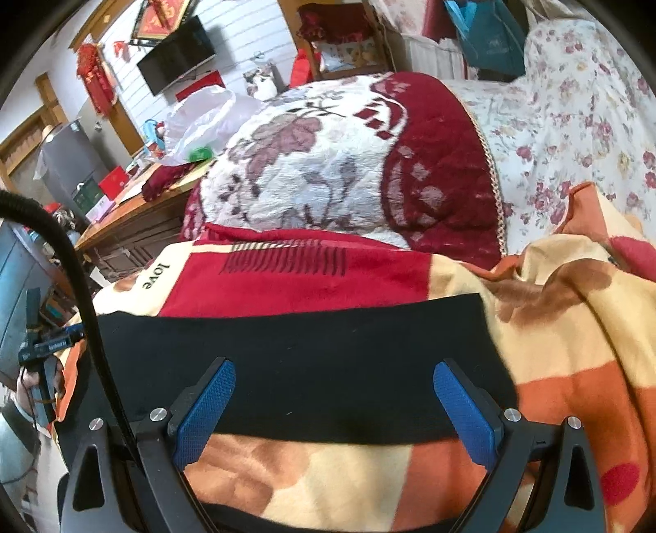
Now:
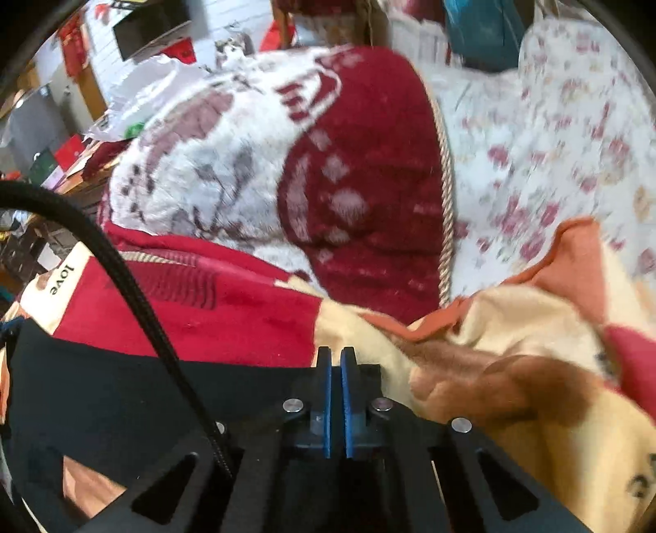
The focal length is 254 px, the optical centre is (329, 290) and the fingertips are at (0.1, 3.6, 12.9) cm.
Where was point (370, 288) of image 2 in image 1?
[454, 255]
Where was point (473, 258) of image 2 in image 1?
[520, 229]
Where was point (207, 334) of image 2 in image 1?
[343, 292]
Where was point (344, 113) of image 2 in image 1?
[417, 131]
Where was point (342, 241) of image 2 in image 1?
[430, 223]
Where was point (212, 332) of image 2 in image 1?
[346, 290]
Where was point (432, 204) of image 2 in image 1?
[487, 192]
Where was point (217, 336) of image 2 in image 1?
[353, 291]
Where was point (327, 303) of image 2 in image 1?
[437, 256]
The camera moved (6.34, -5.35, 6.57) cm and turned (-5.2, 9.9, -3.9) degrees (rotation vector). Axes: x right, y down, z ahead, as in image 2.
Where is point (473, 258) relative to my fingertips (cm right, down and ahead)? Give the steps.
Match in image 1: (520, 229)
Lens distortion: too large to triangulate
Depth by eye ≈ 19.9 cm
Right of the camera ≈ 12.9 cm
Down from the camera ≈ -2.9 cm
Offset = (right, down, depth) - fingertips = (12.9, -2.9, 19.9) - (0.1, 3.6, 12.9) = (12.8, -6.5, 7.0) cm
Between the fingers? no
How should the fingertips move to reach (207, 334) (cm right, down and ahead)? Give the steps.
Match in image 1: (343, 292)
Lens distortion: too large to triangulate
Depth by eye ≈ 17.0 cm
Right of the camera ≈ -9.0 cm
Down from the camera ≈ 3.2 cm
Offset = (right, down, depth) - fingertips = (-9.0, 3.2, 17.0) - (0.1, 3.6, 12.9) = (-9.1, -0.4, 4.1) cm
Between the fingers? no
